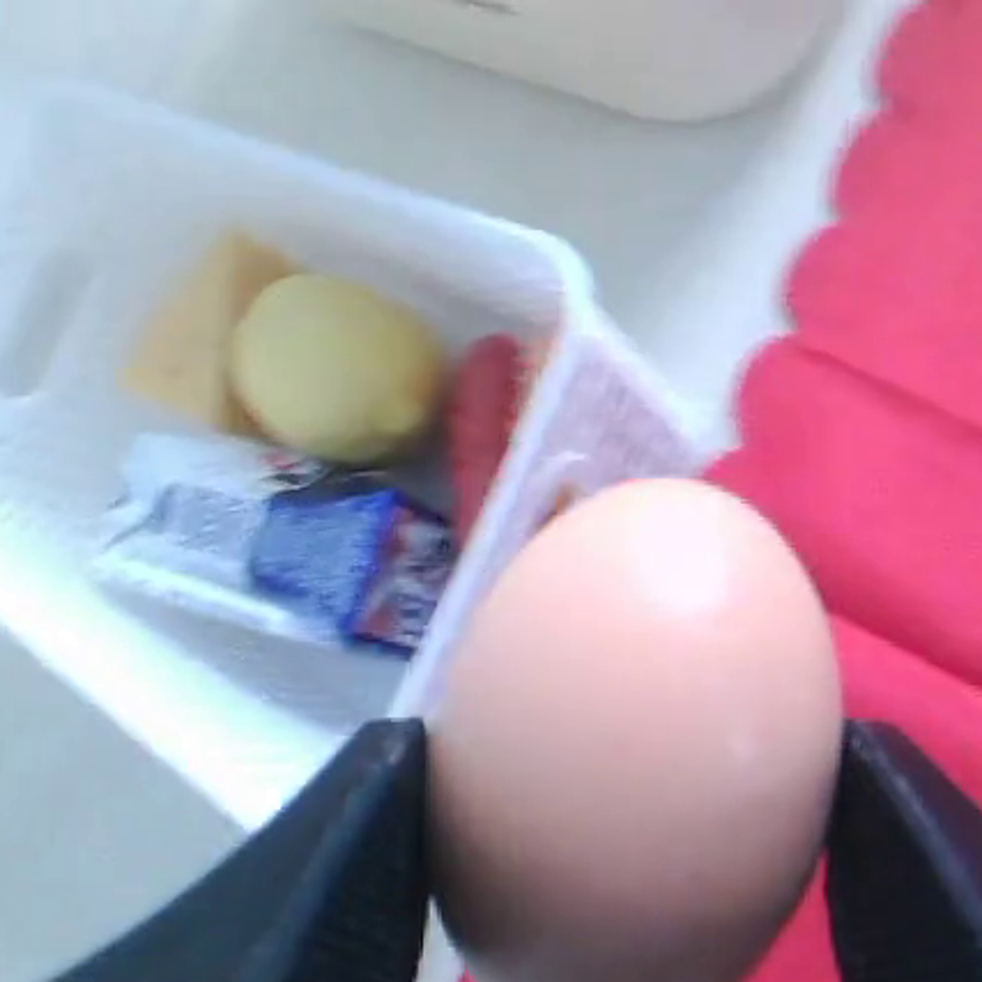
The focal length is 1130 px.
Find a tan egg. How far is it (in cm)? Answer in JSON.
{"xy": [635, 750], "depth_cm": 9.9}
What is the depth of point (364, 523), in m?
0.299
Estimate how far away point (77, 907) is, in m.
0.372
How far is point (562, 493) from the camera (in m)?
0.257
